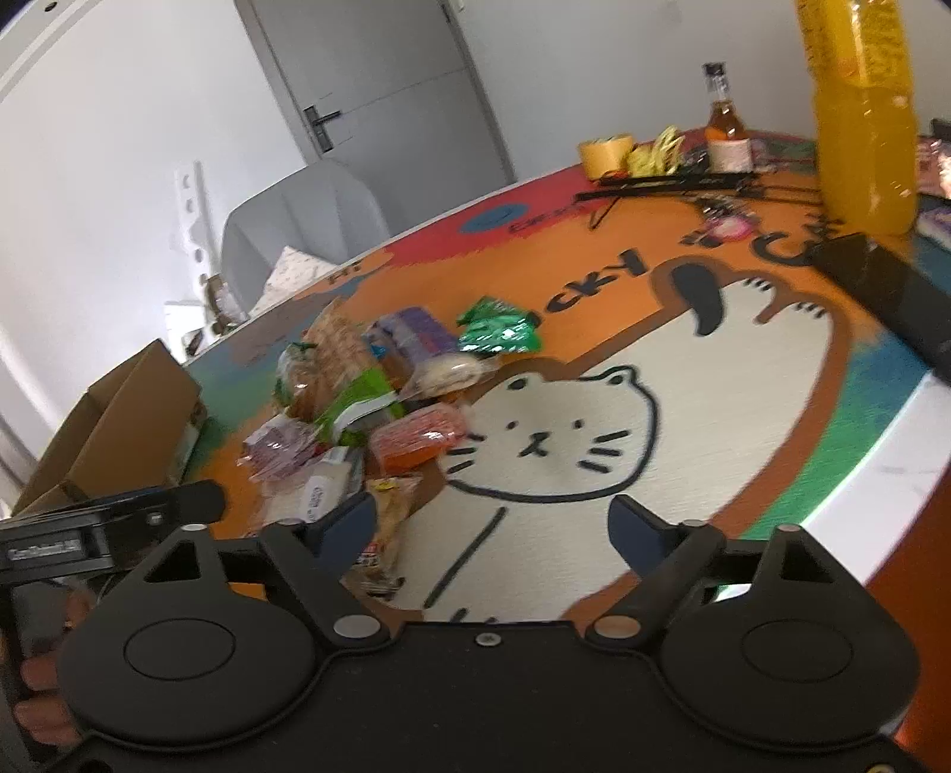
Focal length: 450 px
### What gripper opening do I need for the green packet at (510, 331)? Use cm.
approx. 2.4 cm

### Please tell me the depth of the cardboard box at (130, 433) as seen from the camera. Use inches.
approx. 10.9 in

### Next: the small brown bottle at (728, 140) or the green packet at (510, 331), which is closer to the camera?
the green packet

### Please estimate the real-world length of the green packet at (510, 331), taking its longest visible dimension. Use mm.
approx. 48 mm

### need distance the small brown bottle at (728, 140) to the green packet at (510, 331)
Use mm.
approx. 376 mm

